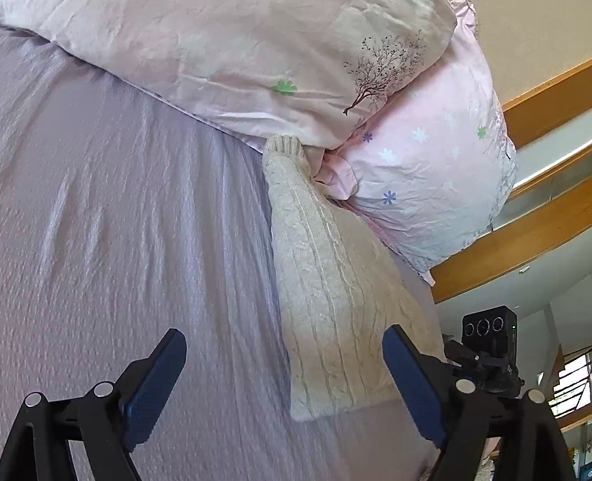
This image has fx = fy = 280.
(1) Looking at this photo, would you say the spot at pixel (158, 300) is nearer to the camera than the pillows at pixel (241, 47)? (Y/N)
Solution: Y.
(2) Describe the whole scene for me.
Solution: A wrist or hand-held camera looks over a bed with a plain greyish-purple sheet, with a cream knit garment lying on it next to pale printed pillows. Two dark gripper fingers with blue pads reach in from the bottom. On the right, the tilted view shows wooden beams or trim, a bright window and a black device with round lenses.
(3) The spot at pixel (324, 76) and the lilac bedsheet at pixel (105, 233): which one is nearer to the camera?
Solution: Closer: the lilac bedsheet at pixel (105, 233)
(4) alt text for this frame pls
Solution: A cream cable-knit garment lies on a bed near printed pillows, seen past gripper jaws.
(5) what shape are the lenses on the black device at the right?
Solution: They're round.
(6) In terms of depth, which comes first from the camera: the spot at pixel (452, 55) or the spot at pixel (389, 469)?
Solution: The spot at pixel (389, 469) is in front.
